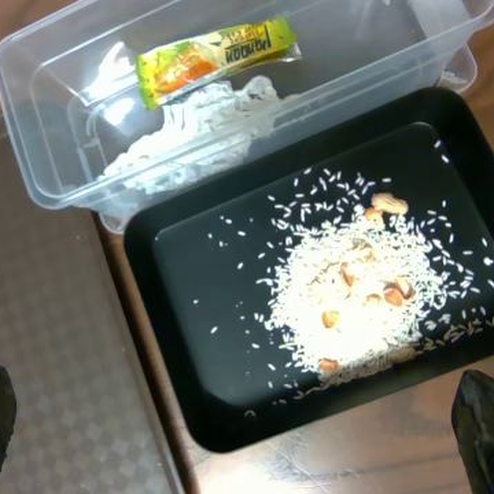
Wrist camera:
What distance lies between the black tray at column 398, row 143 and the tips of the gripper? -> 0.317 m, roughly.
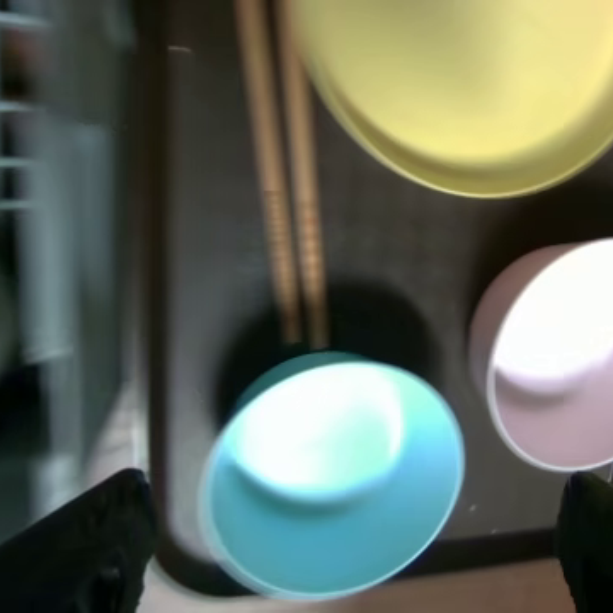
What distance lies between the blue bowl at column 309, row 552 and the tips of the gripper? -> 0.203 m, roughly.
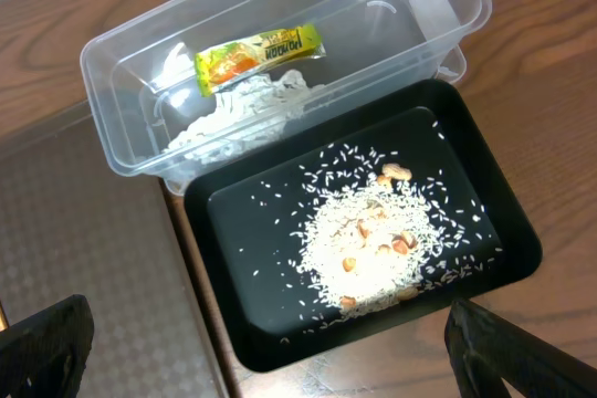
What distance lies between the snack wrapper and the tips of the gripper? -> 0.325 m, roughly.
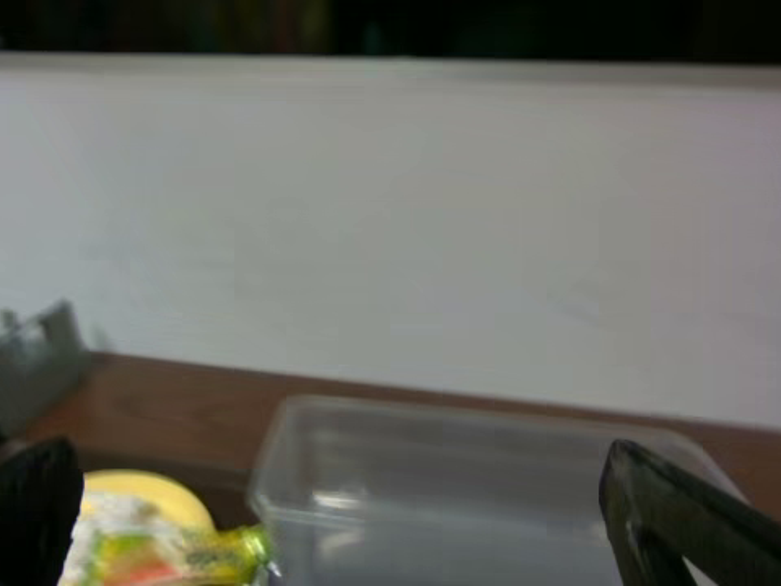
What distance lies between the yellow plate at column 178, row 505 and the tips of the gripper? -> 0.395 m, roughly.
